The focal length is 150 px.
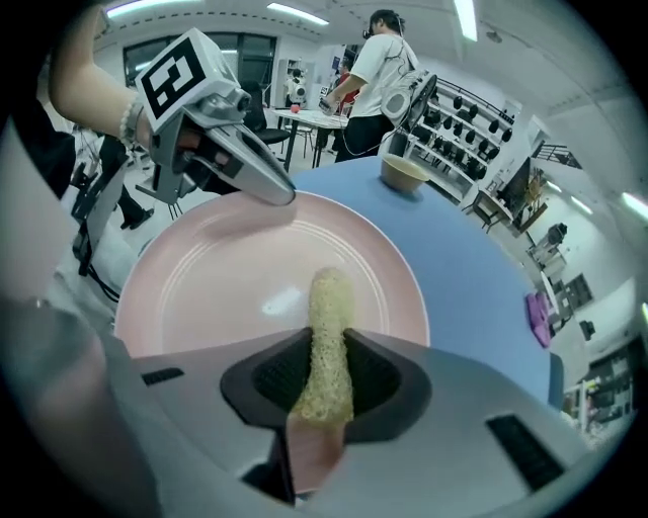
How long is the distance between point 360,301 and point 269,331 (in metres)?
0.08

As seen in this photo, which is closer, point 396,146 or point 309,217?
point 309,217

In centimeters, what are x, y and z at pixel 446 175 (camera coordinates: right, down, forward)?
(277.1, -188.8, 285.4)

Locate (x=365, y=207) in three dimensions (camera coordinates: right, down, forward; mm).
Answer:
(58, -76, 237)

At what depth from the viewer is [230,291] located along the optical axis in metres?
0.12

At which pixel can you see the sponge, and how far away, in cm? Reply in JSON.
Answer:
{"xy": [327, 333], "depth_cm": 9.8}

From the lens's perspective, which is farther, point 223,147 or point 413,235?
point 413,235

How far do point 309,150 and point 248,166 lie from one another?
8.937 ft

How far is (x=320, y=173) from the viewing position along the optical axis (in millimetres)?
278

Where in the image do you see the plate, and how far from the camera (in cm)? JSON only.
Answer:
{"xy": [213, 272], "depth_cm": 12.2}

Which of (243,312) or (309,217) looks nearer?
(243,312)

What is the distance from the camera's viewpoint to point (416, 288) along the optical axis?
0.408ft

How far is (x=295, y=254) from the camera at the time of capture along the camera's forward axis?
0.513 feet

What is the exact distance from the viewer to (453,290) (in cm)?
17.6

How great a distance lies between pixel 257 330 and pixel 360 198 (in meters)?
0.24

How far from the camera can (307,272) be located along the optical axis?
0.15 m

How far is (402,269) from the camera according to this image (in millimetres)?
138

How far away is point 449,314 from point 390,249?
11.8 cm

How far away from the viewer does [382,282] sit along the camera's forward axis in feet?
0.47

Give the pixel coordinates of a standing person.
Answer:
[381,72]
